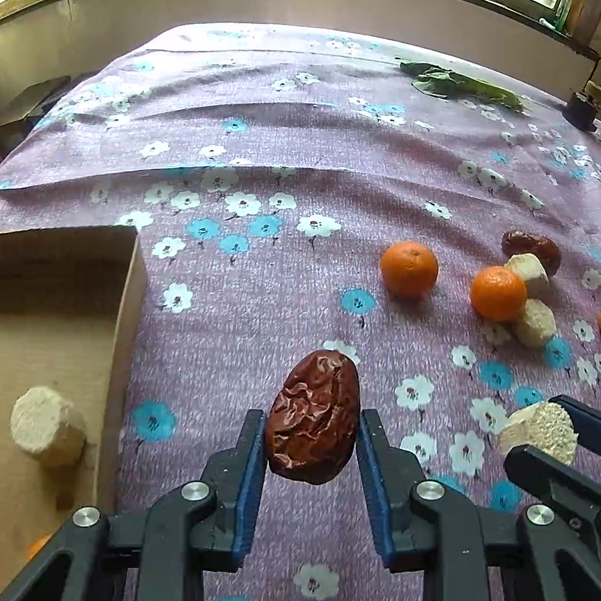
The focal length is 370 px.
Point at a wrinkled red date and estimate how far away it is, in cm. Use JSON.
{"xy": [314, 418], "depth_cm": 10.7}
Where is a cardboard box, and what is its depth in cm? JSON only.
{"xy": [123, 304], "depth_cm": 15.5}
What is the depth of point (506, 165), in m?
0.322
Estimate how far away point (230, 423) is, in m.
0.170
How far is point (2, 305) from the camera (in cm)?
17.6
